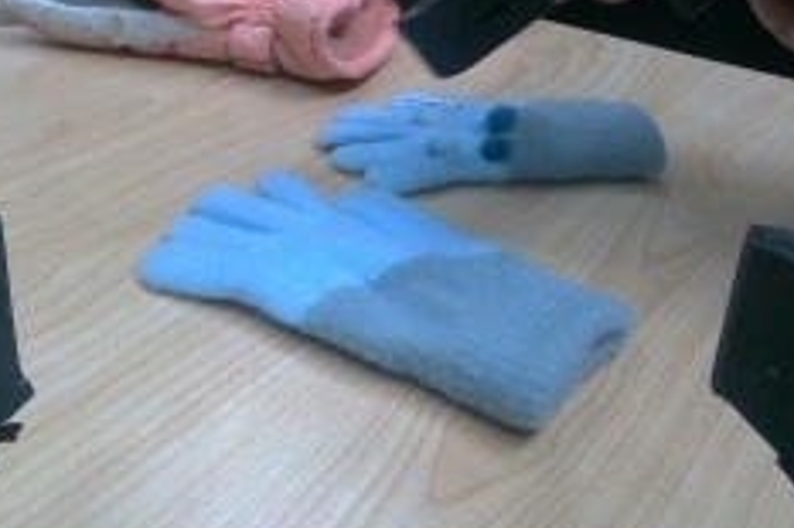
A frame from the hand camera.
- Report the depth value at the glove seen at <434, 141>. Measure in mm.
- It's roughly 295 mm from the lens.
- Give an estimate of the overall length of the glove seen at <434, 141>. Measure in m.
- It's 0.135 m long.
